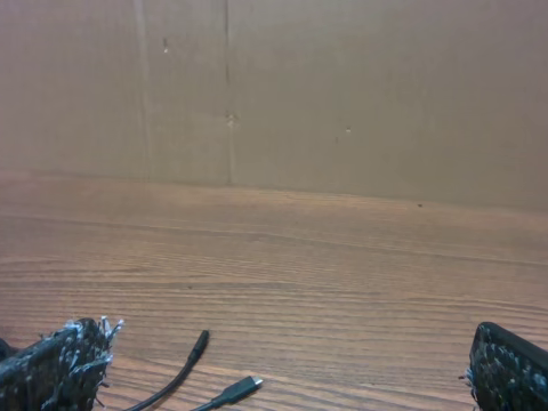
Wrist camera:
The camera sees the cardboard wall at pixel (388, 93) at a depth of 55.3 cm.
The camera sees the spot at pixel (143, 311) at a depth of 37.2 cm.
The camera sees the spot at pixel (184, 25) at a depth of 56.4 cm.
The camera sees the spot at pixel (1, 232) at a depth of 51.0 cm.
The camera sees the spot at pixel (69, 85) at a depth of 63.1 cm.
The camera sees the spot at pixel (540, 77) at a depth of 50.8 cm.
